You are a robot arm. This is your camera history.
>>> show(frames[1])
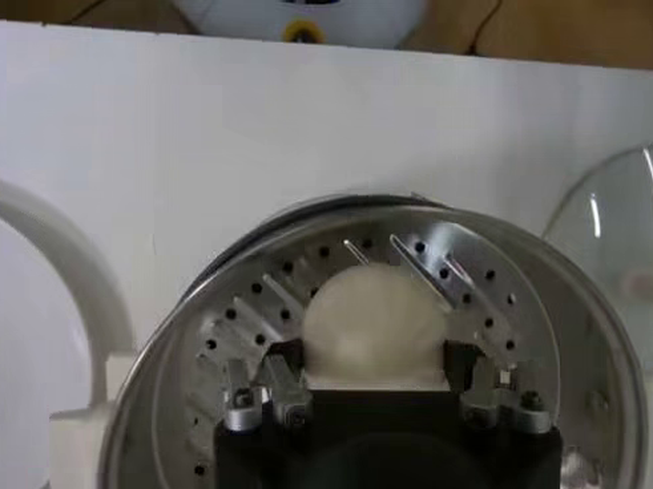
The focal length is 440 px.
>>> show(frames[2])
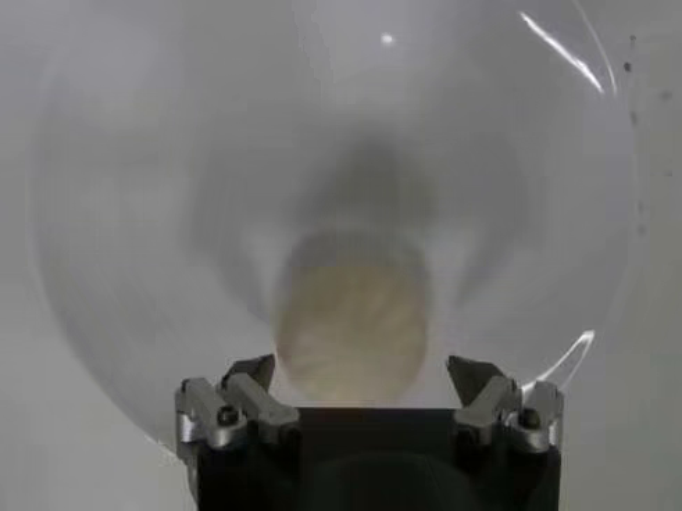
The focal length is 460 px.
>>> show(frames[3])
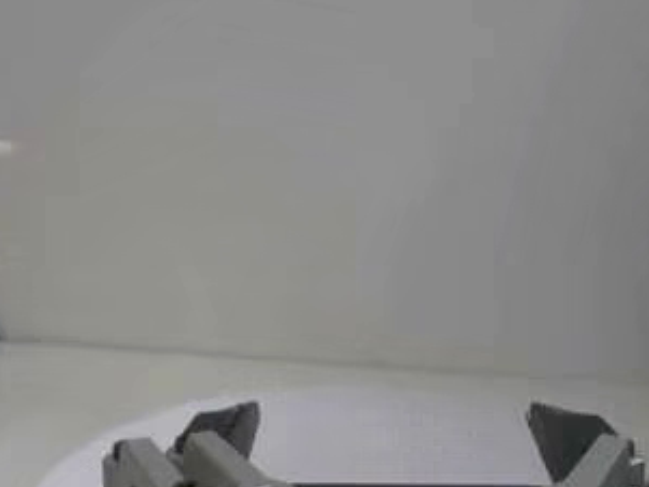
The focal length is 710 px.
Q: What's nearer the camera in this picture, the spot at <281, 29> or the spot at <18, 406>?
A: The spot at <18, 406> is the nearer one.
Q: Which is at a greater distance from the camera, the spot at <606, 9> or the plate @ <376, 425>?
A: The spot at <606, 9>, I'd say.
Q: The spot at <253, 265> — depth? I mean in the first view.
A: Somewhere near 268 millimeters.
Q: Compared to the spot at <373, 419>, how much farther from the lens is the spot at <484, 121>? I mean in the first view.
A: It's 272 millimeters deeper.
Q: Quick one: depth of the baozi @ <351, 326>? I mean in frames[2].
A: 253 millimeters, roughly.
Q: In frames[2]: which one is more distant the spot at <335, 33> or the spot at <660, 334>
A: The spot at <660, 334> is farther.
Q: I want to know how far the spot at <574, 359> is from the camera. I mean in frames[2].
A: It's 275 millimeters away.
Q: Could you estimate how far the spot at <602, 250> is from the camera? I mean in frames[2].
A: Somewhere near 271 millimeters.
